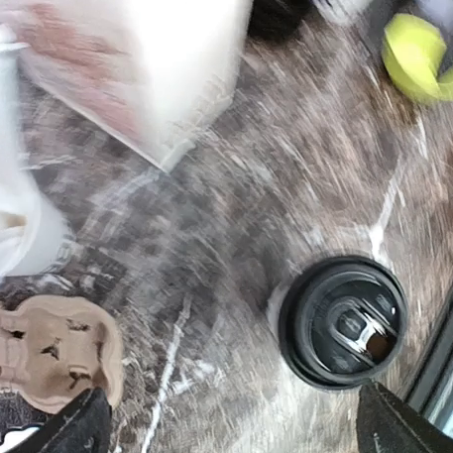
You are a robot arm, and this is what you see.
(1) A rope from the camera is just long enough to reach the bare marble. Would it reach the black plastic lid too?
Solution: yes
(2) If this photo were flipped horizontally, would the black plastic lid appear on the right or left side of the gripper?
Solution: left
(3) Would you need to add to the bare marble's x-coordinate to reach the centre's x?
Solution: no
